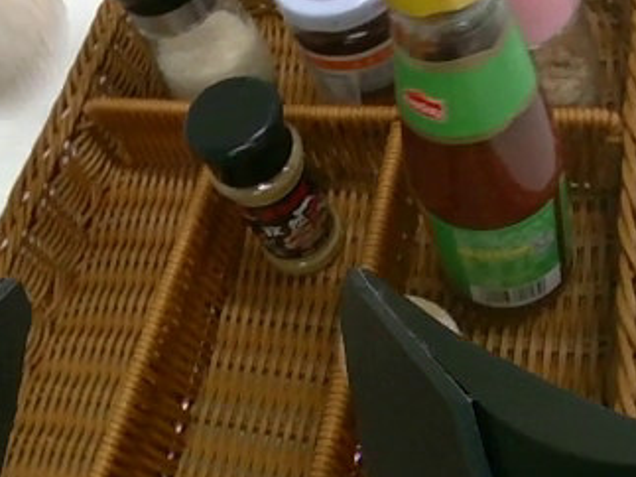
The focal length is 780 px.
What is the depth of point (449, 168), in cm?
24.3
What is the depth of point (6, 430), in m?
0.133
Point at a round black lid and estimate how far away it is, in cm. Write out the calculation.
Position in the image: (237, 133)
Edges: (220, 81), (254, 184)
Size in pixels = sqrt((254 - 220)^2 + (184 - 81)^2) = 108 px
Physical size: about 4.3 cm
Distance = focal length * physical size / size in pixels = 780 * 4.3 / 108 = 31.1 cm
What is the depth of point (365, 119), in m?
0.345
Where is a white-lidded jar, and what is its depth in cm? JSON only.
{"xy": [329, 0], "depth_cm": 33.1}
